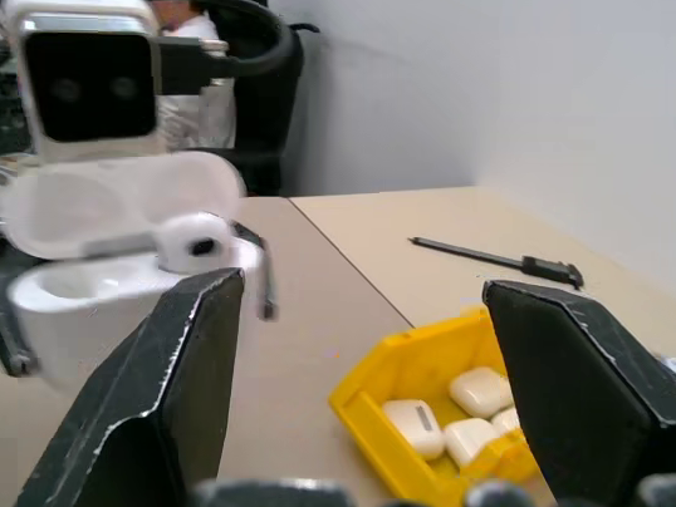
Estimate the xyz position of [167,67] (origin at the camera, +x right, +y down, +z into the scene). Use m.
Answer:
(-0.061, -0.067, 0.177)

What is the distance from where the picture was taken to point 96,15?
0.158 metres

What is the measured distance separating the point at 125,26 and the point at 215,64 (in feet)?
0.121

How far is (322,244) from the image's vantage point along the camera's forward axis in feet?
2.187

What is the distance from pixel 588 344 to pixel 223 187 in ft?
0.435

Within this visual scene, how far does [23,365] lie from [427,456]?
28.6cm

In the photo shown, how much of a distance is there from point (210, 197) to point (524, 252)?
0.661 meters

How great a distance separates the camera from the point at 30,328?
12.6 cm

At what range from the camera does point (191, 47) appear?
0.595 ft

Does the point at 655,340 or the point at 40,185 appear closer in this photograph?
the point at 40,185

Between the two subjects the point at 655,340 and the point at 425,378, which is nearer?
the point at 425,378

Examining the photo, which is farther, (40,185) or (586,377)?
(40,185)

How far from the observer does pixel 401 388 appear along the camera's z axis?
14.91 inches

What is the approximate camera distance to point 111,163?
0.157m

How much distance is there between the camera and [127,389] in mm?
60

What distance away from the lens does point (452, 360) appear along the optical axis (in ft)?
1.324

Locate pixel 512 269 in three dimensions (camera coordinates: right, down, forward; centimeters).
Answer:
(24.1, 2.2, 69.4)

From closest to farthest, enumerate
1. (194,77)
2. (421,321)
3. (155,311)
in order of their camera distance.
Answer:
(155,311), (194,77), (421,321)

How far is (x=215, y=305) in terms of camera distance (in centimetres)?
7.8

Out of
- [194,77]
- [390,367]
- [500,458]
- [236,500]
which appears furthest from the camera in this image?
[390,367]

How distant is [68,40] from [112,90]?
19 millimetres

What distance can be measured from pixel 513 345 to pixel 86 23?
0.156 m

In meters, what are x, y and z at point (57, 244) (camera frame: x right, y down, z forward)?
(-0.081, -0.003, 0.143)
